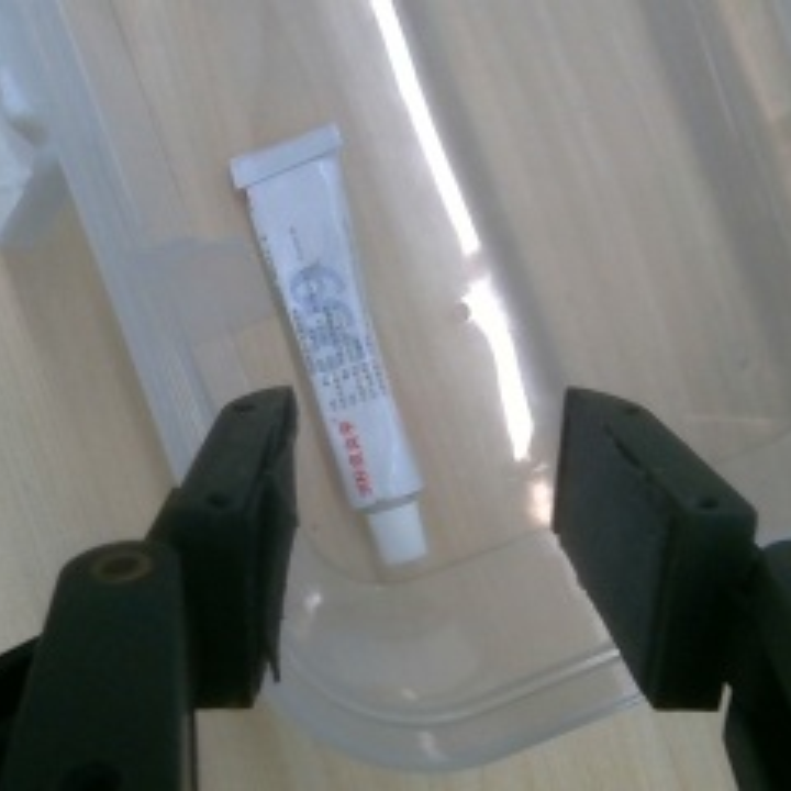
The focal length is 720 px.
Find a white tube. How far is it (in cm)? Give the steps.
Location: (288, 176)
Edge pixels: (283, 145), (419, 554)
Size in pixels = √((419 − 283)² + (554 − 145)²) = 431 px
Actual size ≈ 12.8 cm
Distance from the camera = focal length × actual size / size in pixels = 720 × 12.8 / 431 = 21.4 cm
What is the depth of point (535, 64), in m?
0.224
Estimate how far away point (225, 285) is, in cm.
22.0
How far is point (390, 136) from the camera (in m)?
0.222
